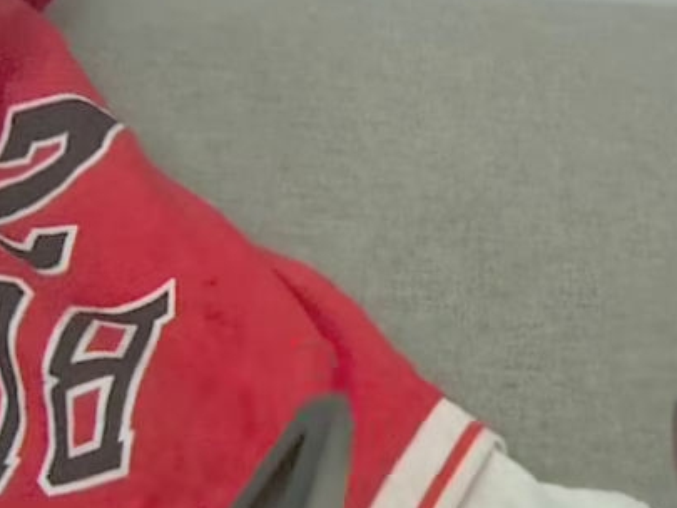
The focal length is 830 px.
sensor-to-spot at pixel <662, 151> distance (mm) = 303
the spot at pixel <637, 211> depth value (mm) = 277
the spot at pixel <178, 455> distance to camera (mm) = 212
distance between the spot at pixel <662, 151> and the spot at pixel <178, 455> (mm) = 209
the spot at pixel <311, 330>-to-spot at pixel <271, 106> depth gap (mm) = 102
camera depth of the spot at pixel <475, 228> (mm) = 272
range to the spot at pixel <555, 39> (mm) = 375
